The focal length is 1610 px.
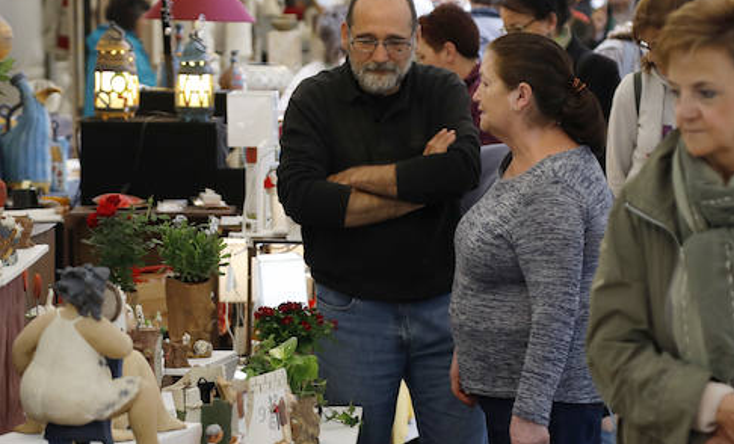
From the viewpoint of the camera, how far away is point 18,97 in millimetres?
7042

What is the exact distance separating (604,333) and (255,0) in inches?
468

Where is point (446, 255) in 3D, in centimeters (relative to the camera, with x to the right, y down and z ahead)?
(19, 8, 376)

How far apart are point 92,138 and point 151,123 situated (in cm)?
26

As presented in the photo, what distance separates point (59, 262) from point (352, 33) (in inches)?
125

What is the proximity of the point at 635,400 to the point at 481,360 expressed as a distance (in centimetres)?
111

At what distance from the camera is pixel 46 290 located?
16.2ft

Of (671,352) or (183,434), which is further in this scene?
(183,434)

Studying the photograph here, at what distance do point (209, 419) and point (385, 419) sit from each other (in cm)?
67

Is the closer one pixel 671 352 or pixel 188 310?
pixel 671 352

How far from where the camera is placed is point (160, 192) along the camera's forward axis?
6.96m

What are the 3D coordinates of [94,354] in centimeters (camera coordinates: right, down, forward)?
(-49, 24, 287)

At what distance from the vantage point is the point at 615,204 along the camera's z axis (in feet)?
7.91

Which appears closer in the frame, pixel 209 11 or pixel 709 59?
pixel 709 59

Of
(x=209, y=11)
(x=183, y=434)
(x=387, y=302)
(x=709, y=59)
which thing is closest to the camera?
(x=709, y=59)

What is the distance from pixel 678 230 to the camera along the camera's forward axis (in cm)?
232

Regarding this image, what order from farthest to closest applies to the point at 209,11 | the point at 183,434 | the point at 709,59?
1. the point at 209,11
2. the point at 183,434
3. the point at 709,59

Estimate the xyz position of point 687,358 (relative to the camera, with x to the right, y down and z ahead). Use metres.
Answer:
(0.46, 0.20, 2.30)

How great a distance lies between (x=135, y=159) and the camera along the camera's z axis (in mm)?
6968

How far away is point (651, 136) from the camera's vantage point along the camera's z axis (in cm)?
414

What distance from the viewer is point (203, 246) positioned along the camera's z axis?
424 centimetres

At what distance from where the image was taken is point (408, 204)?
145 inches

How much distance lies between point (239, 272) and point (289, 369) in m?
1.68
